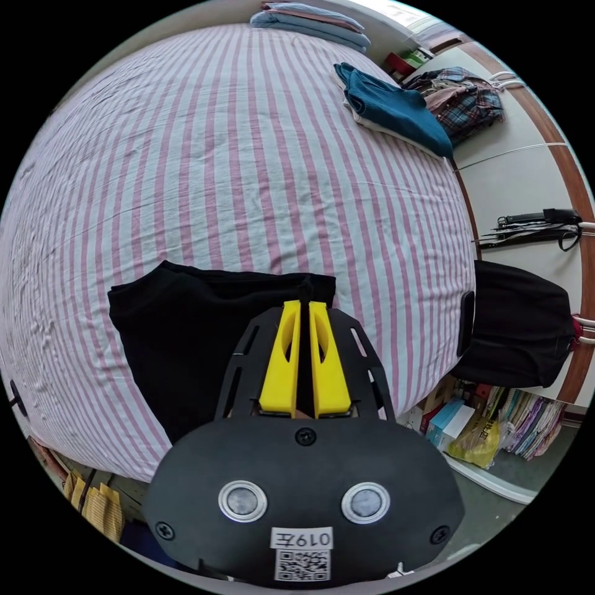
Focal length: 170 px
Guess how far point x=385, y=165 is from the lens. (Unit: cm) Number only.
=> 31.8
Between point x=432, y=256 and point x=372, y=323, which is further from where the shot was taken?
=> point x=432, y=256
How far from the camera would you say point x=211, y=359 is? (Unit: cm) Number only.
=> 22.7
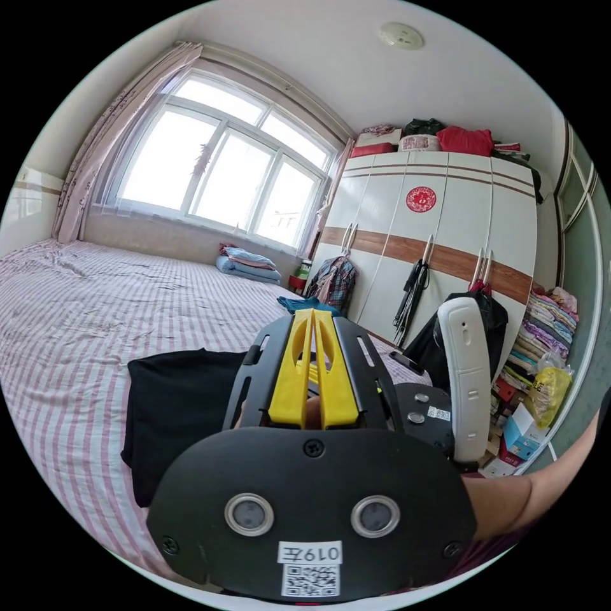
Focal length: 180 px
Guess how far point x=285, y=254 is from the lens. (Unit: cm) Number only.
=> 300.4
Between point x=394, y=255 and point x=201, y=405, which is further from where the shot was taken?
=> point x=394, y=255
How far from the camera would you say point x=358, y=237 is? (Unit: cm) Number only.
=> 240.5
